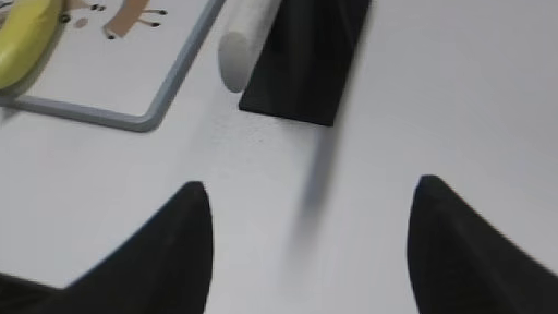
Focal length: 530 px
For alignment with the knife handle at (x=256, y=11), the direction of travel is left.
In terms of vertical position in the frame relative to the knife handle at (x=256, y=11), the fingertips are further down.
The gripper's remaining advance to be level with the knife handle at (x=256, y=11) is 17.3cm.
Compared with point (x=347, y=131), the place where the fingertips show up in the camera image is lower.
